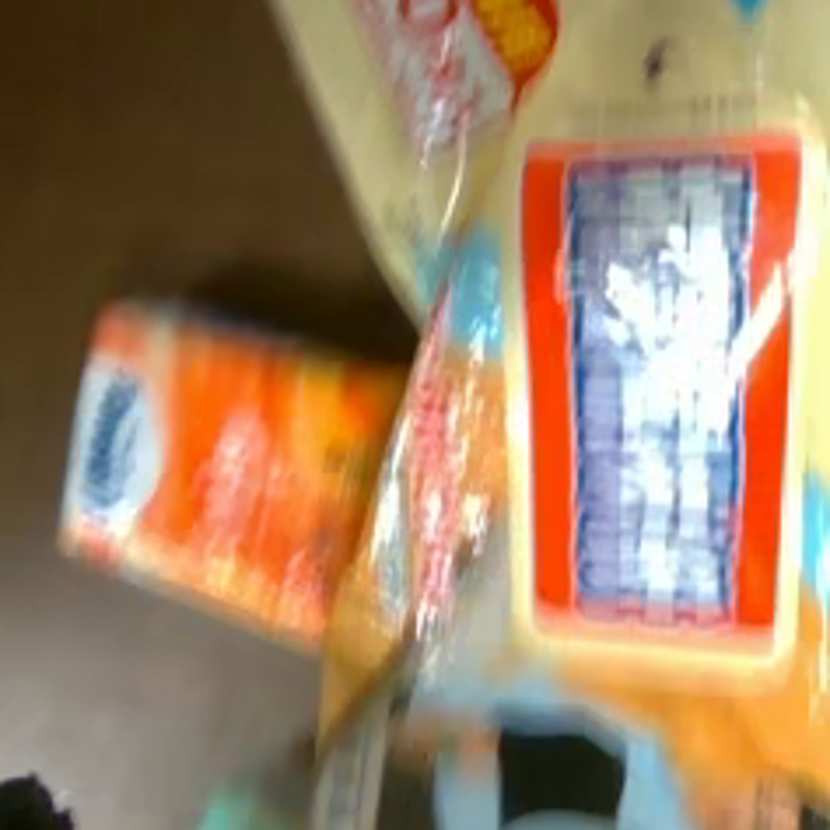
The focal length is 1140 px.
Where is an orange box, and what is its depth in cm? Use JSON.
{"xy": [229, 436], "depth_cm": 23.1}
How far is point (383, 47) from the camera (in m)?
0.180
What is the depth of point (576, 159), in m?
0.173
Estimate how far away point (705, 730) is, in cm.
19.8
